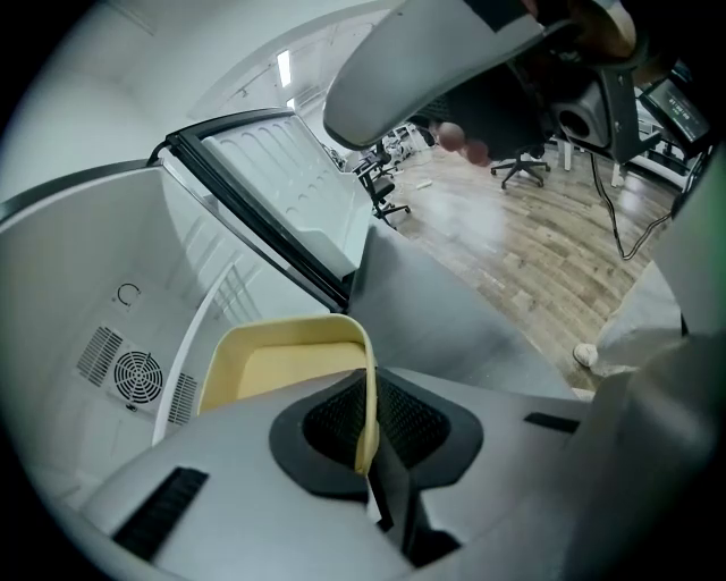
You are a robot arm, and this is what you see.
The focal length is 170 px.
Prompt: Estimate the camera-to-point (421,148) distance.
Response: about 316.6 cm

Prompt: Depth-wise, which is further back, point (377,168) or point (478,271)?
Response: point (377,168)

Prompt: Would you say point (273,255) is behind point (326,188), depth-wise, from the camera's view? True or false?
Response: false

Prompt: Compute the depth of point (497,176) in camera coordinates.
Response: about 146.4 cm

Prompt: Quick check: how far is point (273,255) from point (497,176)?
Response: about 239.1 cm

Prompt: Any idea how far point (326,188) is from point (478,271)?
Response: about 111.6 cm

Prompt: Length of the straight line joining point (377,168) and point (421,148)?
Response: about 127.6 cm

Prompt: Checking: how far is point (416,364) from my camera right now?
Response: about 26.2 cm

